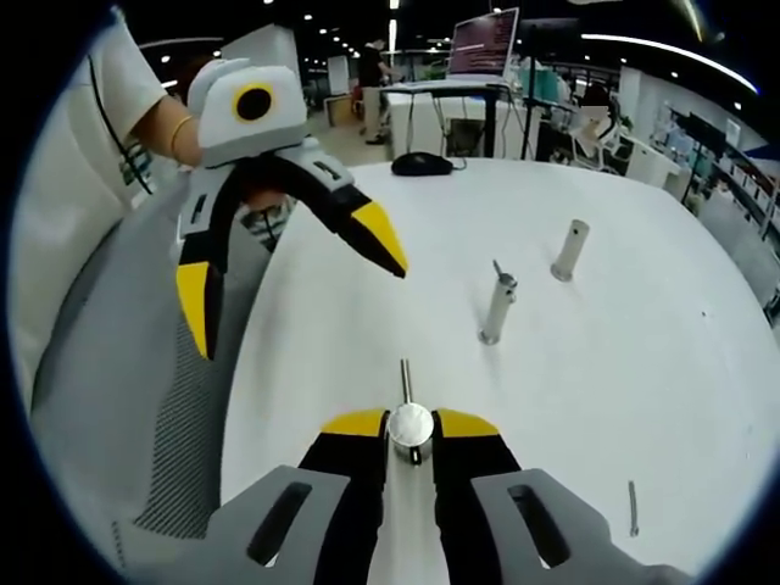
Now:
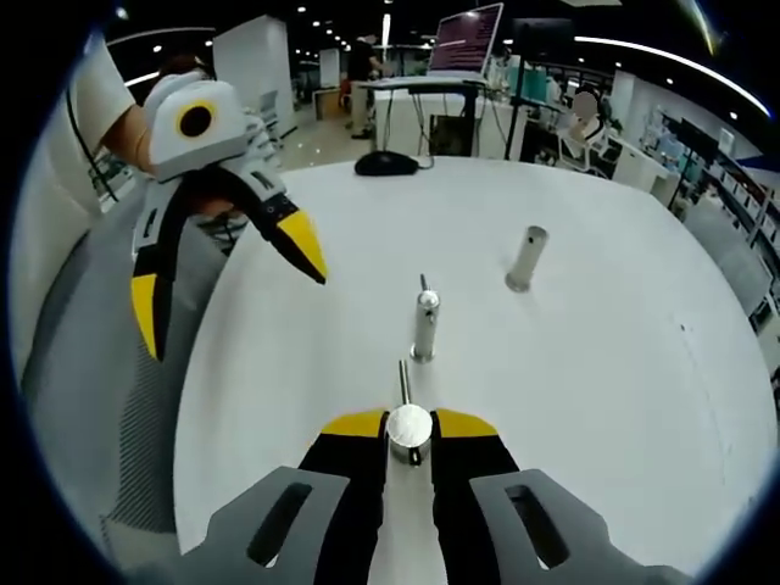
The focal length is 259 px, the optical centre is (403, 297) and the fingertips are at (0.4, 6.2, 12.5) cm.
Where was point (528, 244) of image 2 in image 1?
[573, 235]
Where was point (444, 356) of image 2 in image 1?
[506, 340]
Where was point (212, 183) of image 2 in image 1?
[266, 172]
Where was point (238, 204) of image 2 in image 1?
[297, 194]
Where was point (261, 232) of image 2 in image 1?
[326, 224]
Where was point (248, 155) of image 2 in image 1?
[304, 145]
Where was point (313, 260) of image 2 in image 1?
[393, 252]
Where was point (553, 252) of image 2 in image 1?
[589, 246]
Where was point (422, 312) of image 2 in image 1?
[501, 292]
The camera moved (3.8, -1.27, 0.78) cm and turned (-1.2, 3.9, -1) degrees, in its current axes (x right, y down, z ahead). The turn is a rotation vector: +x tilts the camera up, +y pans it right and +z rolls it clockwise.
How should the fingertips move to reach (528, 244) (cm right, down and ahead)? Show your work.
Match in image 1: (573, 235)
Lens distortion: too large to triangulate
Estimated depth ≈ 19.6 cm
Right of the camera ≈ 10.6 cm
Down from the camera ≈ -4.5 cm
Offset = (right, down, depth) - fingertips = (10.6, -4.5, 19.6) - (0.4, 6.2, 12.5) = (10.2, -10.7, 7.1) cm
Would closing now pinch that exact spot? no
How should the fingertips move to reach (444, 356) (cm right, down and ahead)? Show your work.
Match in image 1: (506, 340)
Lens distortion: too large to triangulate
Estimated depth ≈ 19.0 cm
Right of the camera ≈ 3.1 cm
Down from the camera ≈ 4.5 cm
Offset = (right, down, depth) - fingertips = (3.1, 4.5, 19.0) - (0.4, 6.2, 12.5) = (2.7, -1.7, 6.5) cm
Would closing now pinch that exact spot? no
